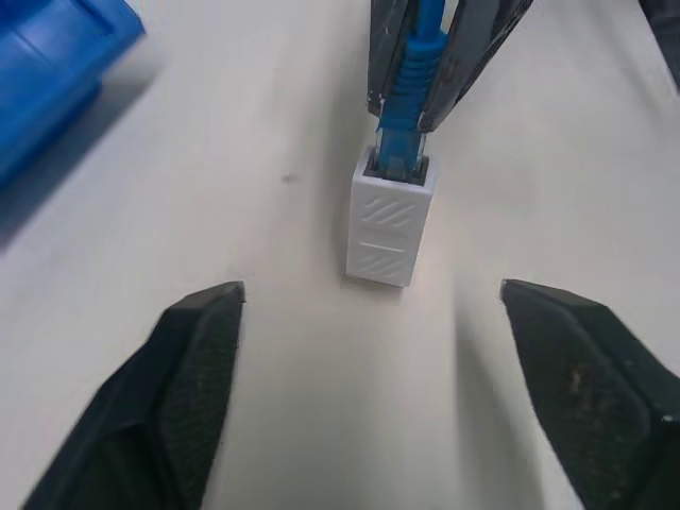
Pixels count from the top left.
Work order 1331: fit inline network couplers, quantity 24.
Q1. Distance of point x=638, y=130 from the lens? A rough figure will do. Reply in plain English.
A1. Point x=638, y=130 lies at roughly 18 cm from the camera.

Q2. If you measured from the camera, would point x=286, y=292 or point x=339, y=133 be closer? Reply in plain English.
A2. Between point x=339, y=133 and point x=286, y=292, the nearer to the camera turns out to be point x=286, y=292.

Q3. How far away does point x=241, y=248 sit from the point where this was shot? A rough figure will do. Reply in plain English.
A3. By my estimate, point x=241, y=248 is 14 cm from the camera.

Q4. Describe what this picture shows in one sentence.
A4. A dark gripper holds a blue cable whose clear plug is in a small white coupler on a pale surface, with the dark fingers of another gripper in the foreground and part of a blue object at the upper left.

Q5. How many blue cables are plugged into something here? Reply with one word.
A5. One

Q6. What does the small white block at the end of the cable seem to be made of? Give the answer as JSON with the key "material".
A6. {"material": "plastic"}

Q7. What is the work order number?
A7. Work order 1331

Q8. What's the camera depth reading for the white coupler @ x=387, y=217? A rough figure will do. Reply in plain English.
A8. The camera sees the white coupler @ x=387, y=217 at a depth of 11 cm.

